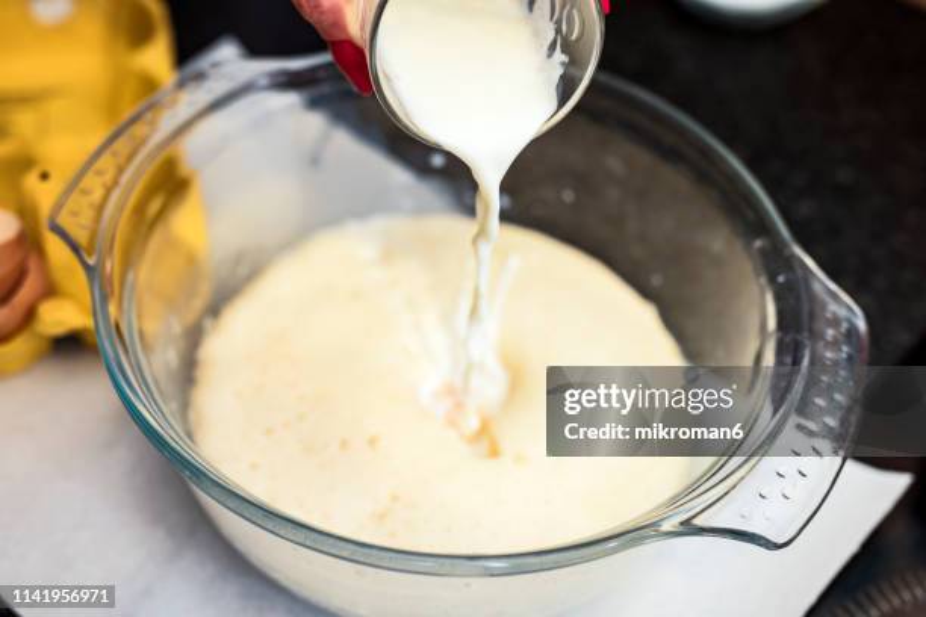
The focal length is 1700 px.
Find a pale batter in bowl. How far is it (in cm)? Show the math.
Position in the image: (382, 369)
Endpoints: (200, 369), (690, 465)
Apparent size = sqrt((690 - 200)^2 + (465 - 369)^2) = 499 px
Real size: about 17.5 cm
Depth = focal length * real size / apparent size = 1700 * 17.5 / 499 = 59.6 cm
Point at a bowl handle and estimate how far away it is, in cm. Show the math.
Position in the image: (801, 434)
Endpoints: (752, 543), (852, 301)
Apparent size = sqrt((852 - 752)^2 + (543 - 301)^2) = 262 px
Real size: about 8.0 cm
Depth = focal length * real size / apparent size = 1700 * 8.0 / 262 = 51.9 cm
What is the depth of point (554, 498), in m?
0.562
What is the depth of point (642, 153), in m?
0.647
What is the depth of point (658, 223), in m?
0.657
